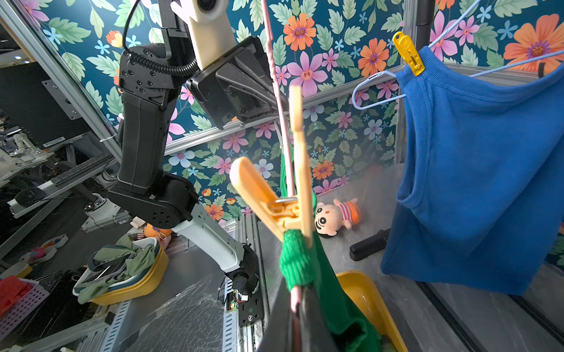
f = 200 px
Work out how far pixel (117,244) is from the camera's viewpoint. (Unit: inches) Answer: 29 in
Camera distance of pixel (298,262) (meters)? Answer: 0.07 m
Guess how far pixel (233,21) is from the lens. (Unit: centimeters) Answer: 55 cm
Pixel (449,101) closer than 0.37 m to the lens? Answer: Yep
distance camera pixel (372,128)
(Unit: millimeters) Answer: 834 mm
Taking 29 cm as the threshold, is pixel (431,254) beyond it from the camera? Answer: Yep
